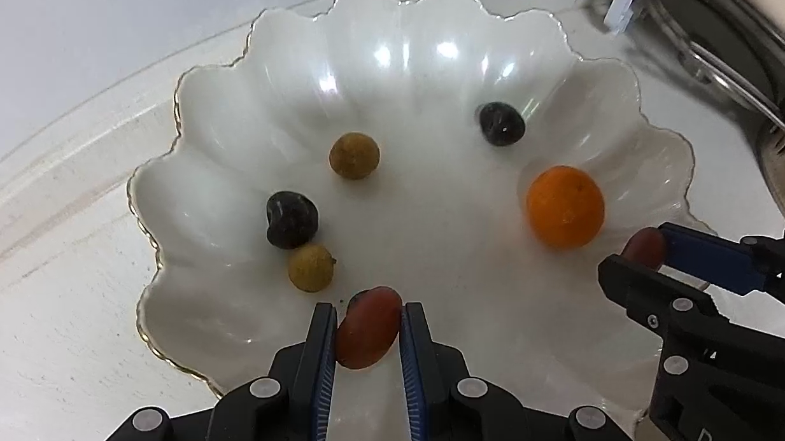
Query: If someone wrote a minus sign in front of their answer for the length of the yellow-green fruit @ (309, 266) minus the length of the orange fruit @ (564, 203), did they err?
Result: No
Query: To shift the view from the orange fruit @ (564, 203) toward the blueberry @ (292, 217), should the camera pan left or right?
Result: Left
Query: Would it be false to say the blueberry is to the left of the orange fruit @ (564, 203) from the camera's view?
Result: No
